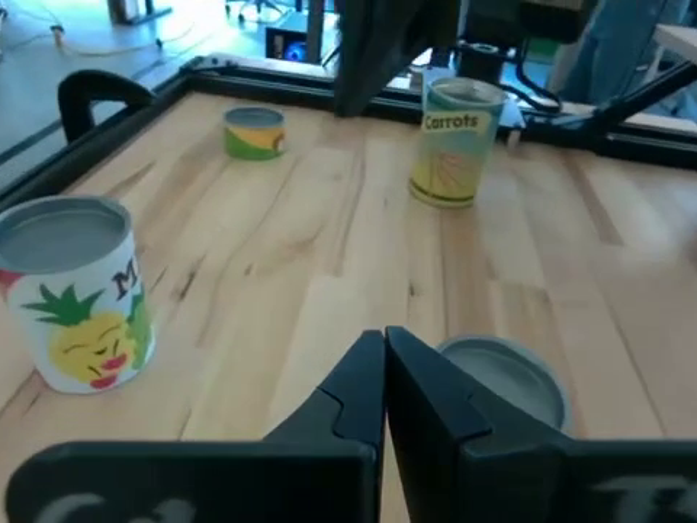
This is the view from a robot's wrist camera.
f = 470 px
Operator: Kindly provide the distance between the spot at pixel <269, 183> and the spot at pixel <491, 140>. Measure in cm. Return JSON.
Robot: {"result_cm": 20.2}
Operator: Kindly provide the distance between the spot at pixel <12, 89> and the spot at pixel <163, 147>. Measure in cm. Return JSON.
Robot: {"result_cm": 294.8}
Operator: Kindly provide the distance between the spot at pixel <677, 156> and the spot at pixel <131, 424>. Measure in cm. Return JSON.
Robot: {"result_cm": 64.4}
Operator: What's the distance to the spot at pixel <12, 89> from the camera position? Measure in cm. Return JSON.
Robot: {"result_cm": 266.6}
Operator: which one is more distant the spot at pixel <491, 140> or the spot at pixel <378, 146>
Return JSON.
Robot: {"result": "spot at pixel <378, 146>"}
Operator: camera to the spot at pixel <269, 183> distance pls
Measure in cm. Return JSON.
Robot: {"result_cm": 43.7}
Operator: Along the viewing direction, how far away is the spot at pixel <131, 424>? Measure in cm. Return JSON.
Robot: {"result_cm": 23.2}
